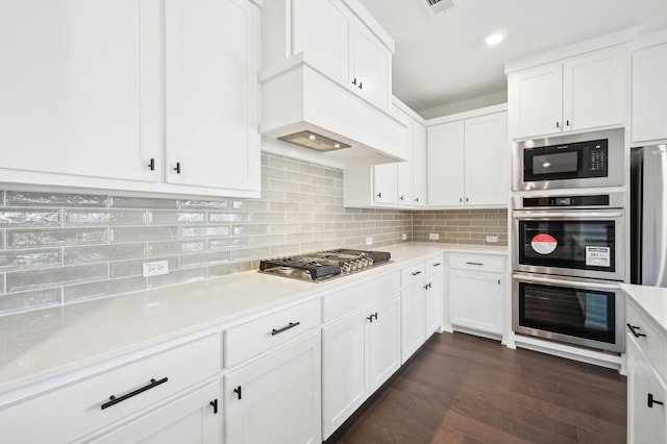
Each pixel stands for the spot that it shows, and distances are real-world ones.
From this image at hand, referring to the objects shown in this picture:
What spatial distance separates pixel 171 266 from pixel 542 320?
3.12 meters

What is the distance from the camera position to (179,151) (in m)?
1.25

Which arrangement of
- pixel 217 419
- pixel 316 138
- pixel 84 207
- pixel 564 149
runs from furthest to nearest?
pixel 564 149
pixel 316 138
pixel 84 207
pixel 217 419

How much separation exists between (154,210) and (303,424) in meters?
1.30

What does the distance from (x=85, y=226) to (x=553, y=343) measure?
11.8 ft

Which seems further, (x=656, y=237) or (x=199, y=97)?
(x=656, y=237)

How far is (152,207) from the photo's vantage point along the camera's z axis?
1.44 meters

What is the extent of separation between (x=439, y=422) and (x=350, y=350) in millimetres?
763

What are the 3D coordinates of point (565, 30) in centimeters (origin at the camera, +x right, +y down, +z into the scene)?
(188, -155, 231)

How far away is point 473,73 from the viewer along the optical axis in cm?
297

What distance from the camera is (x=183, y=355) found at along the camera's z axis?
3.08ft

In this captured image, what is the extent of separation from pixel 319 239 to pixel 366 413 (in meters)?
1.30

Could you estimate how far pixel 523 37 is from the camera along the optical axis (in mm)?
2385

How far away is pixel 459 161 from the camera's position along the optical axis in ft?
10.9

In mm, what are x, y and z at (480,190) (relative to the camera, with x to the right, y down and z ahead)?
(1640, -353, 3172)

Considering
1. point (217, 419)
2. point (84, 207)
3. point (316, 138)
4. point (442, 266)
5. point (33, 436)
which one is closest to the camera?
point (33, 436)

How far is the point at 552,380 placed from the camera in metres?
2.26

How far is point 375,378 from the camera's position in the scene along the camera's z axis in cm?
196

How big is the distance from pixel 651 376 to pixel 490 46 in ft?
8.44

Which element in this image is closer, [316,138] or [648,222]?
[316,138]

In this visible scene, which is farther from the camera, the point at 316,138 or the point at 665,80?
the point at 665,80

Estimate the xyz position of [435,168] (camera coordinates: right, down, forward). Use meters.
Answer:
(1.24, -0.66, 3.49)

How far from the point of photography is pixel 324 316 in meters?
1.52
